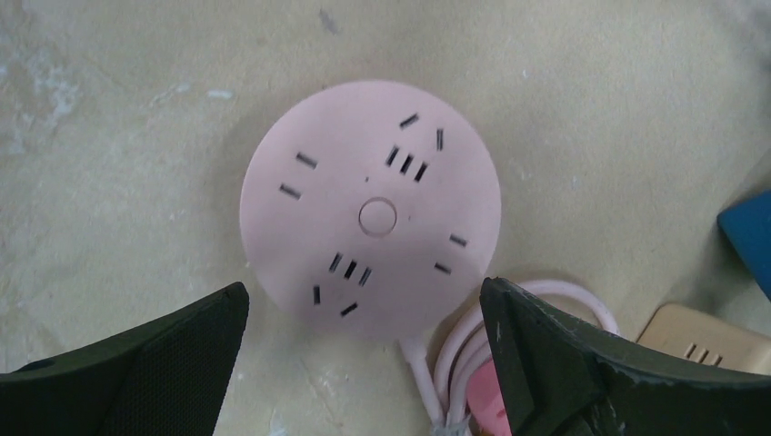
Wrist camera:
**After a horizontal flip of this photo, the blue cube socket seen at (743,220) would be on which side of the gripper: right or left?**
left

**If the arm is centered on the blue cube socket seen at (743,220) and needs to be centered on the round pink power socket seen at (370,194), does it move left or right in the camera view?**
left

